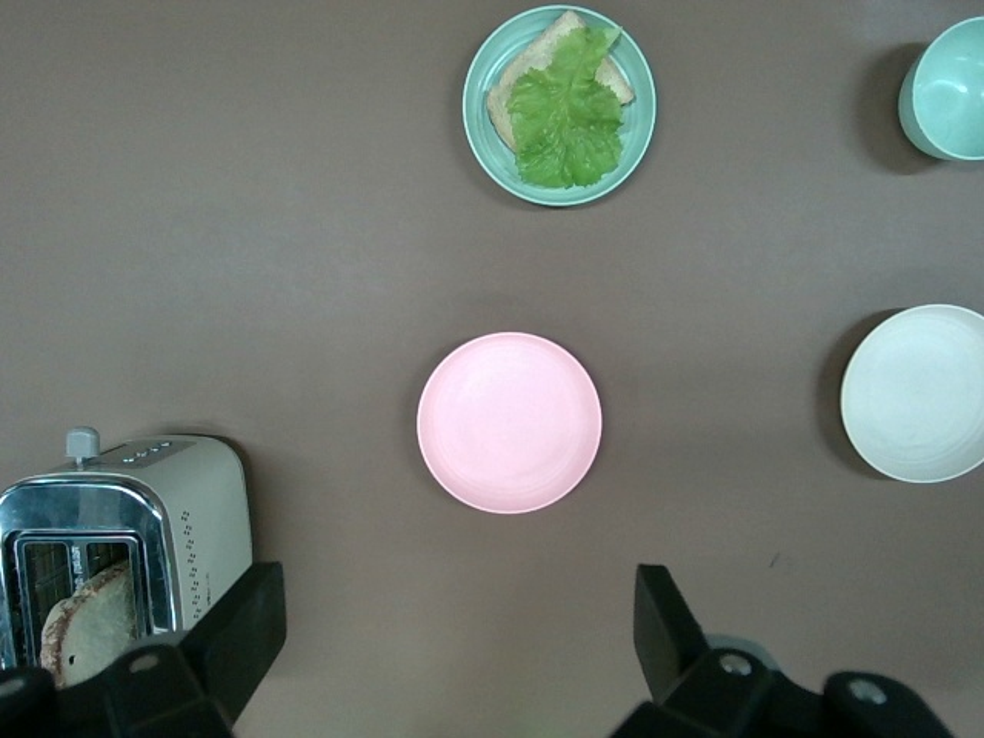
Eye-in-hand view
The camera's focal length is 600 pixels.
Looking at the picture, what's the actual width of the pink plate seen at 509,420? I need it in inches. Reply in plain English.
7.8 inches
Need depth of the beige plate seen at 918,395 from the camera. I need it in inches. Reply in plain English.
25.9 inches or so.
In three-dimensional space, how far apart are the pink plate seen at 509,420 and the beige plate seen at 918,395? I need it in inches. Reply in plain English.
They're about 18.0 inches apart.
